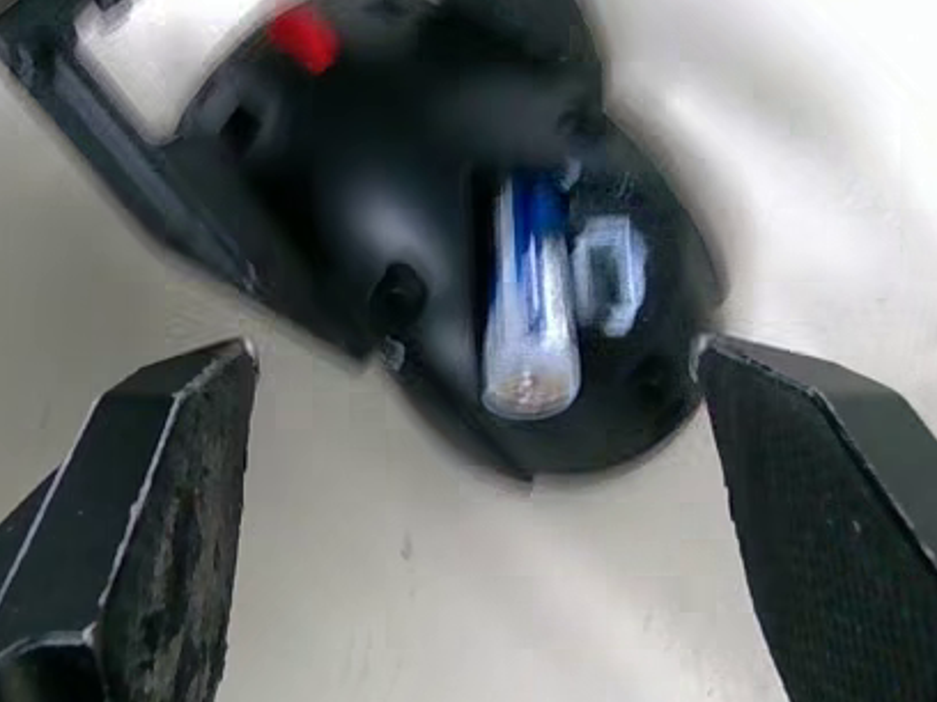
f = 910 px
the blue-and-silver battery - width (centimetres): 1.2
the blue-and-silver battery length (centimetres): 4.0
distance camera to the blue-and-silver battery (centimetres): 13.8
